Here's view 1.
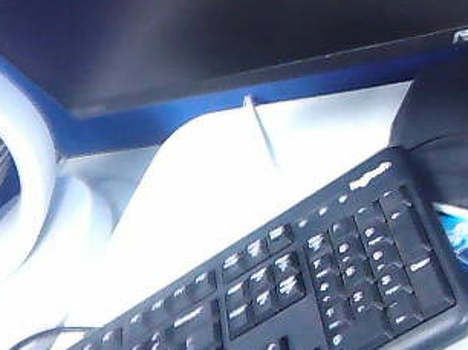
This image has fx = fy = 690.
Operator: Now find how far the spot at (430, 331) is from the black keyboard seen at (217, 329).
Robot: 5.8 inches
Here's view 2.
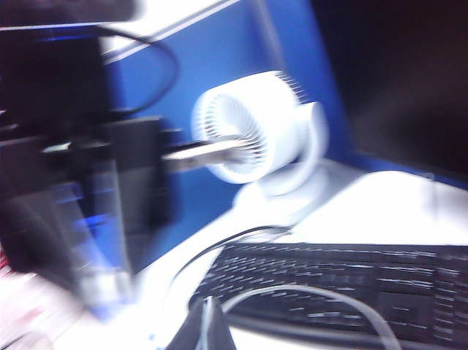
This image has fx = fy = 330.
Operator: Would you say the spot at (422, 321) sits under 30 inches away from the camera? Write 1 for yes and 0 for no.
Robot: 1
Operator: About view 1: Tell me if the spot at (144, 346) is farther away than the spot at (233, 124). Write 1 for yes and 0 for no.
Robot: 0
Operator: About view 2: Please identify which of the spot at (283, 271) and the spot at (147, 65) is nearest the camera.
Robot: the spot at (283, 271)
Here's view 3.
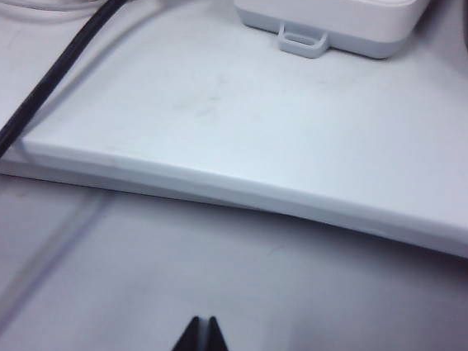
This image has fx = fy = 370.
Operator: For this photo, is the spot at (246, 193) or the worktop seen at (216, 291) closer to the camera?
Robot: the spot at (246, 193)
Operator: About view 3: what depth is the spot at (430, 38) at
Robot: 7.0 inches
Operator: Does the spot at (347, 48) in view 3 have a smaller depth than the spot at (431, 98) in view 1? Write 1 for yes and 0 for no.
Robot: 1
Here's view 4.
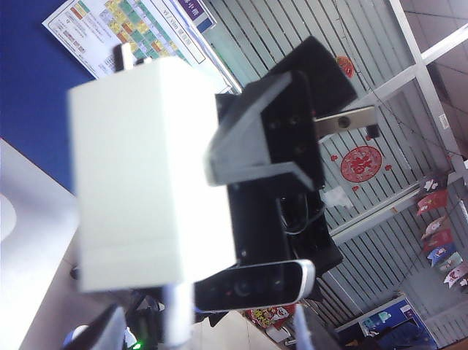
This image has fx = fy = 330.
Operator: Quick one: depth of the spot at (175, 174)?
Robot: 3.7 inches
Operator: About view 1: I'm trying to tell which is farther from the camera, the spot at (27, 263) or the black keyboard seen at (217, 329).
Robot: the spot at (27, 263)
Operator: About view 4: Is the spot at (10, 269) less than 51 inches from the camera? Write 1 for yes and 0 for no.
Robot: 1
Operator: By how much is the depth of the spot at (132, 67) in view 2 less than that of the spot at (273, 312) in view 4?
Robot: 84.2 inches
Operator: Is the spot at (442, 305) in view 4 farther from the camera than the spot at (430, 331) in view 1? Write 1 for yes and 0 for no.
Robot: 1
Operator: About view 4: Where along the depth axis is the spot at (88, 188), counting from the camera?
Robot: 4.0 inches
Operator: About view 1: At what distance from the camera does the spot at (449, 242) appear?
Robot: 15.0 inches
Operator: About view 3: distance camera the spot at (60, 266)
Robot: 6.9 inches
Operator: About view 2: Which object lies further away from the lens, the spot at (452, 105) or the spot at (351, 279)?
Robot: the spot at (351, 279)
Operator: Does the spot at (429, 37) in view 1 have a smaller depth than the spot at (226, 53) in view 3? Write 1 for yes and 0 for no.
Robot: 0
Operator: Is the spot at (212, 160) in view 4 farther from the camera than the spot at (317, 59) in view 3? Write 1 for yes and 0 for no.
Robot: 0
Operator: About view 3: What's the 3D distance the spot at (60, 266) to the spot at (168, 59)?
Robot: 4.3 inches
